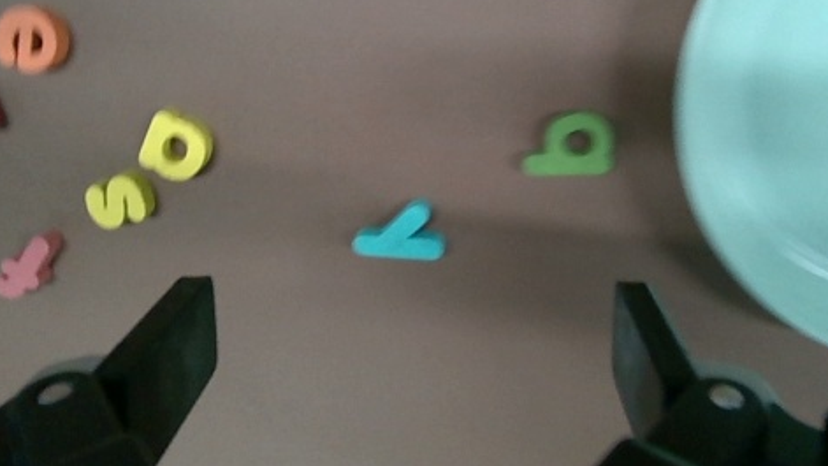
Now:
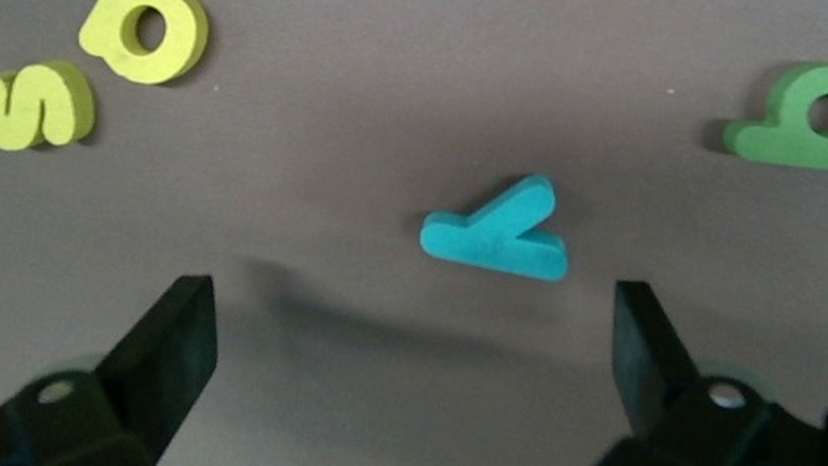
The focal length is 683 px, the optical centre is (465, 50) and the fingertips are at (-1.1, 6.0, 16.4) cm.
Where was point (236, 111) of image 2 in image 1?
[236, 187]
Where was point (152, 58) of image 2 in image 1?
[182, 164]
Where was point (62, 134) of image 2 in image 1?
[139, 215]
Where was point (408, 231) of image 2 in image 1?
[346, 243]
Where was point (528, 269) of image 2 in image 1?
[419, 255]
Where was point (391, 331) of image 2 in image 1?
[347, 304]
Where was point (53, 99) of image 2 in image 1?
[130, 194]
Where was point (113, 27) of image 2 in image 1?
[157, 149]
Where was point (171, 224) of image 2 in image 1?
[209, 259]
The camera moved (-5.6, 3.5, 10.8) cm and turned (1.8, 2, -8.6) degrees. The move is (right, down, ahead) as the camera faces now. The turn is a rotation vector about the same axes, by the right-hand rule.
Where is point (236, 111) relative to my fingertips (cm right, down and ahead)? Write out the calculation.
In image 1: (236, 187)
Lens distortion: small
Without the rotation = (236, 187) rotated by (-1.8, -2, 8.6) degrees = (188, 173)
Disparity in y = 173 − 111 = 62 px
Pixels from centre = 173 − 50 = 123 px
Depth = (focal length × move down − pixels from centre × move ahead) / disparity = (683 × 3.5 − 123 × 10.8) / 62 = (2390.5 − 1328.4) / 62 = 1062.1 / 62 = 17.1 cm
Right of the camera = (x − centre x) × depth / focal length = (236 − 465) × 17.1 / 683 = -5.7 cm
Down from the camera = (y − centre y) × depth / focal length = (111 − 50) × 17.1 / 683 = 1.5 cm
From the fingertips = (right, down, depth) − fingertips = (-5.7, 1.5, 17.1) − (-1.1, 6.0, 16.4) = (-4.6, -4.5, 0.7) cm
Between the fingers? no
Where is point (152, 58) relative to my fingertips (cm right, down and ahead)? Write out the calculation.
In image 1: (182, 164)
Lens distortion: small
Without the rotation = (182, 164) rotated by (-1.8, -2, 8.6) degrees = (136, 142)
Disparity in y = 142 − 58 = 84 px
Pixels from centre = 142 − 50 = 92 px
Depth = (focal length × move down − pixels from centre × move ahead) / disparity = (683 × 3.5 − 92 × 10.8) / 84 = (2390.5 − 993.6) / 84 = 1396.9 / 84 = 16.6 cm
Right of the camera = (x − centre x) × depth / focal length = (152 − 465) × 16.6 / 683 = -7.6 cm
Down from the camera = (y − centre y) × depth / focal length = (58 − 50) × 16.6 / 683 = 0.2 cm
From the fingertips = (right, down, depth) − fingertips = (-7.6, 0.2, 16.6) − (-1.1, 6.0, 16.4) = (-6.5, -5.8, 0.2) cm
Between the fingers? no
